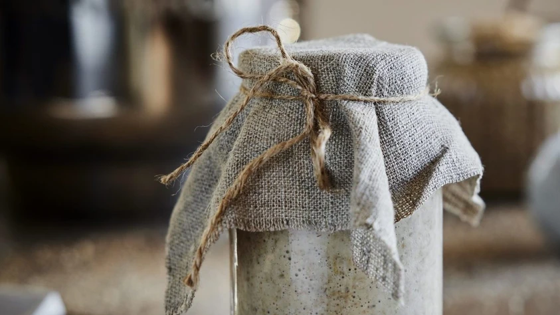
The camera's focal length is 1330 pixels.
Query: From where this photo was taken, how far away is the knotted twine at (309, 131)? (in millimeters) No need to be exact. Leave out the unit.
Result: 546
Query: What is the depth value of the spot at pixel (360, 117)? (in millimeters) No need to be exact. Leave out the unit.
Result: 545
Query: Less than 300 mm between the lens and the burlap cloth cover at (356, 159)?
Result: No
